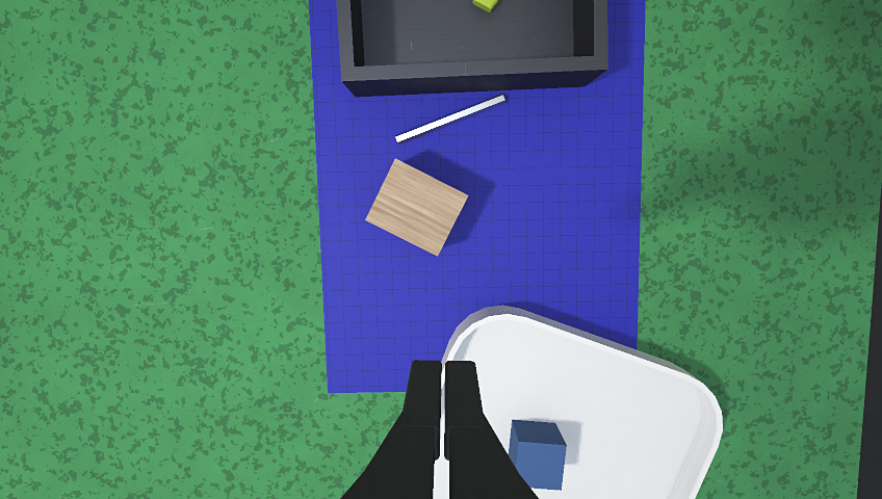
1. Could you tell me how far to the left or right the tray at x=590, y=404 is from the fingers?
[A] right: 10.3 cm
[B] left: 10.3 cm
A
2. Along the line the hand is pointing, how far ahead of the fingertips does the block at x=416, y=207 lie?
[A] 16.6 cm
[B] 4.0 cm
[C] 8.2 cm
A
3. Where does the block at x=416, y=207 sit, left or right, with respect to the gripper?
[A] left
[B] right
A
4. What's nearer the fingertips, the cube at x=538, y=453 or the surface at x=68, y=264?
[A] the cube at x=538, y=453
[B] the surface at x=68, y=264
A
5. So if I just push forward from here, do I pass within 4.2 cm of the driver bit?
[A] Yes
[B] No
B
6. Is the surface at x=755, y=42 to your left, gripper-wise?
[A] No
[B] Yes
A
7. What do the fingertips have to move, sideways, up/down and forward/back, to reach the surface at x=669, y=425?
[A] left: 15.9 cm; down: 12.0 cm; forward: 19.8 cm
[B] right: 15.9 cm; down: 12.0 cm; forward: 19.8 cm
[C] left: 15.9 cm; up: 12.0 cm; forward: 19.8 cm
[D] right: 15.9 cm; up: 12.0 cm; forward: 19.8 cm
B
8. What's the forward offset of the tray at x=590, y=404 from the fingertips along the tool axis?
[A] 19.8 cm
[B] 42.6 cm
A
